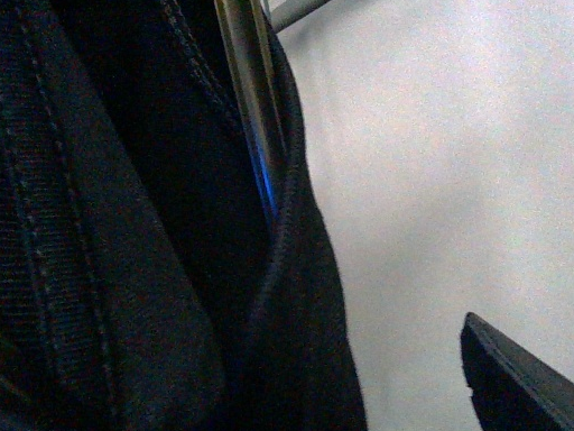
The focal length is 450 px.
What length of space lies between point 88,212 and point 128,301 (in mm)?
16

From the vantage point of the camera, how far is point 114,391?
0.221ft

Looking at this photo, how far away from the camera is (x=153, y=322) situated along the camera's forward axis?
0.074 m

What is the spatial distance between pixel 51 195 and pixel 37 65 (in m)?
0.024

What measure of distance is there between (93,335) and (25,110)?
0.125ft

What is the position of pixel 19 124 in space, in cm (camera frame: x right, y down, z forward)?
(-4.3, -1.5, 7.2)

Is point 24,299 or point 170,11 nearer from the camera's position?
point 24,299

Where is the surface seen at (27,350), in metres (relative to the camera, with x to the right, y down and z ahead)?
(-0.042, 0.022, 0.072)

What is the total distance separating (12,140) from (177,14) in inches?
1.92

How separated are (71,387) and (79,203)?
2.9 cm

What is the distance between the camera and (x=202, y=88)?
0.100m

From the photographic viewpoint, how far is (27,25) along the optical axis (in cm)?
7.9

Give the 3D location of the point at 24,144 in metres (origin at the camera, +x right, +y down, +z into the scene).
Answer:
(-0.042, -0.011, 0.071)

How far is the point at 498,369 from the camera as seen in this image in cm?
8.2

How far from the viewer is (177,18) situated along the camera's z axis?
3.98 inches

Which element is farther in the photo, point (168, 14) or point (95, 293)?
point (168, 14)

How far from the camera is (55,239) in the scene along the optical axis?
0.231 feet

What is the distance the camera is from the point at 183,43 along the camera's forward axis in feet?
0.329

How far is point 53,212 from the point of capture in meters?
0.071

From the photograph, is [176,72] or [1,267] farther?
[176,72]

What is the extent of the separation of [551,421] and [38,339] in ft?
0.266
